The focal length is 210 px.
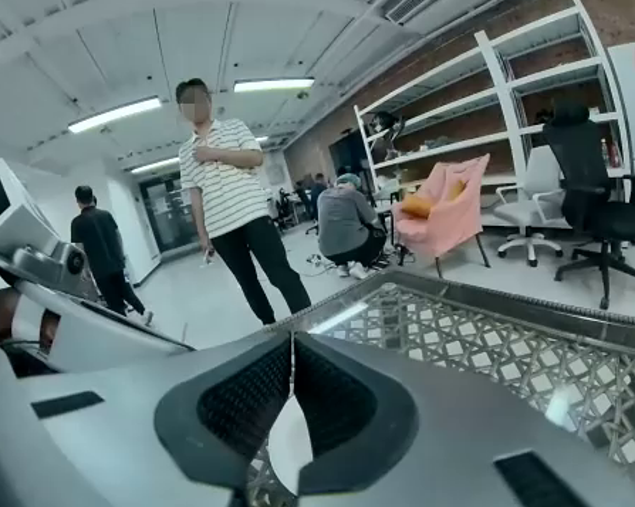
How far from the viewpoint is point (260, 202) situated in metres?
1.153

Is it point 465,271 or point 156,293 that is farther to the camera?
point 156,293

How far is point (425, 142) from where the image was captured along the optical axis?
2305 mm

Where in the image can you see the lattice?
(500, 352)

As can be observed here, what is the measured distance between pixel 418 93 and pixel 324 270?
271.3 cm

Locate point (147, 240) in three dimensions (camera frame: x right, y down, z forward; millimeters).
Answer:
(-4196, -219, 4338)

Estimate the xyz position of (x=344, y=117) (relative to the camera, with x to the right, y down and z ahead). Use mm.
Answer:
(637, -2878, 4023)

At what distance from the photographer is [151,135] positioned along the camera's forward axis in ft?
10.127

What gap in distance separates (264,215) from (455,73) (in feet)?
9.078

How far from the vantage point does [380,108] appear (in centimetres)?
274.3

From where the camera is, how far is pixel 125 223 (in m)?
3.437

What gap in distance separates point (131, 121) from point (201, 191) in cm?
320.6

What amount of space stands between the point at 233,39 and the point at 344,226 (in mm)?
2516

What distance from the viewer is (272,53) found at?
213.2 cm

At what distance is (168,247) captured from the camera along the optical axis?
472.5cm

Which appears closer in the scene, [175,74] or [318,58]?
[175,74]

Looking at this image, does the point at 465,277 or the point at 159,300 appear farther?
the point at 159,300

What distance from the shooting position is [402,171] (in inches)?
115.85
